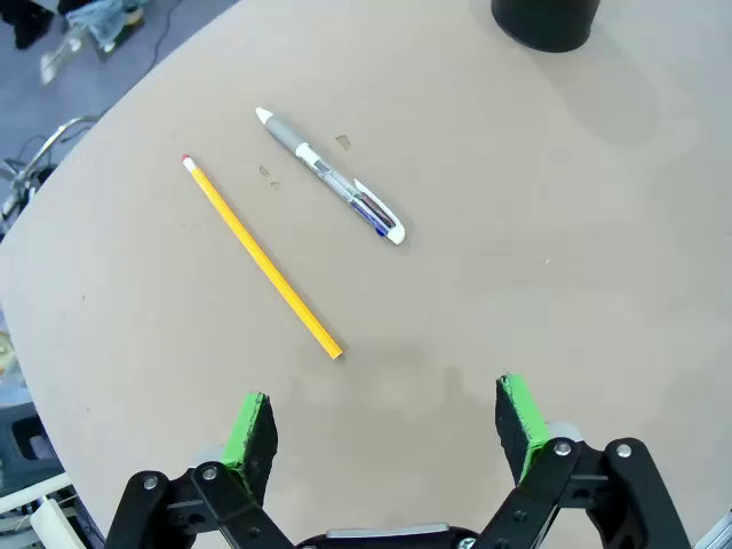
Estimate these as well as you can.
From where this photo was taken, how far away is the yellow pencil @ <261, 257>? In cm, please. 26.2
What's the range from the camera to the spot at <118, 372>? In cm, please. 27.9
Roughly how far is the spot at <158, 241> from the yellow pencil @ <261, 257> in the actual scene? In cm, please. 9.2
